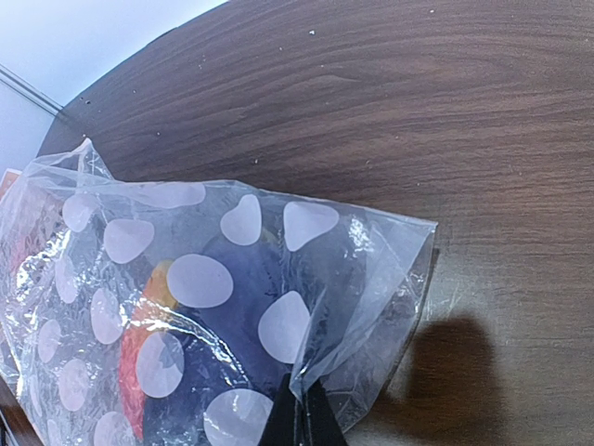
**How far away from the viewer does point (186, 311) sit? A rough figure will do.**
Maybe 119 mm.

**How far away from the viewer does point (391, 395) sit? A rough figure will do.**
Maybe 127 mm.

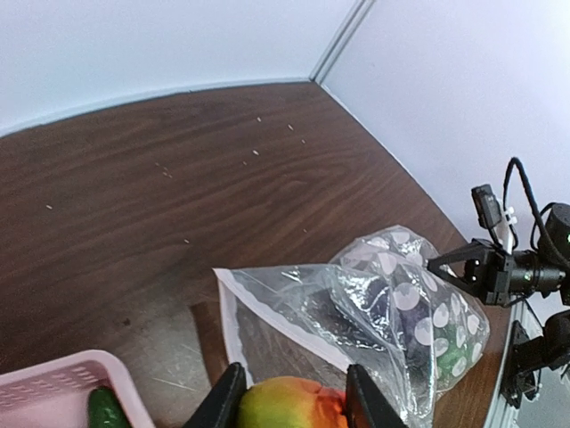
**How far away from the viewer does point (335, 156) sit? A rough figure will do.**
Maybe 510 mm.

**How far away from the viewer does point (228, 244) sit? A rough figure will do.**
Maybe 315 mm.

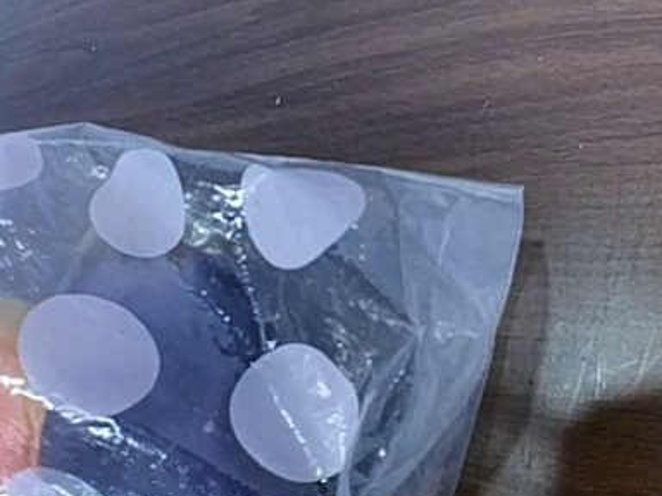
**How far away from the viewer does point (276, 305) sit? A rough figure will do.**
Maybe 127 mm.

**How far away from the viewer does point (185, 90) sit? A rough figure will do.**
Maybe 241 mm.

